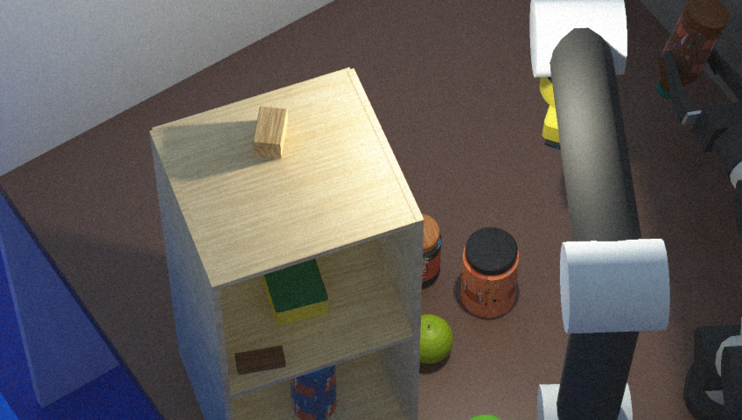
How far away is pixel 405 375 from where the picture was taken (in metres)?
3.193

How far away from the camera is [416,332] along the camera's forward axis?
305.6cm

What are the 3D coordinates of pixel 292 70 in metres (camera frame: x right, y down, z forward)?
(-0.114, -0.204, 3.613)

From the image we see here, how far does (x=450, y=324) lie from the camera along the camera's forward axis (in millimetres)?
3379

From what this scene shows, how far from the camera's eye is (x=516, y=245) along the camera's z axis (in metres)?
3.303

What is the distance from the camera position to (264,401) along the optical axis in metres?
3.305

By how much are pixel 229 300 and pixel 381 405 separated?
0.322m

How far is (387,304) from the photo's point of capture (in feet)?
10.118

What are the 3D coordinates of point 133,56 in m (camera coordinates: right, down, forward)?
(-0.335, -0.216, 3.487)

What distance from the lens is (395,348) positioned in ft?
10.515

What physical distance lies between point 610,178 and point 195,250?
48.2 cm

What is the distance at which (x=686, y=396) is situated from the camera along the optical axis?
129.66 inches

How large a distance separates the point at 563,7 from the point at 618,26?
0.235 ft

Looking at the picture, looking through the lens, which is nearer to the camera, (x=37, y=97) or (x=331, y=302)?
(x=331, y=302)

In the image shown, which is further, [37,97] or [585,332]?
[37,97]

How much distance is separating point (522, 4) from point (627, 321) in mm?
1051

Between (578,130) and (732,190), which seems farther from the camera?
(732,190)
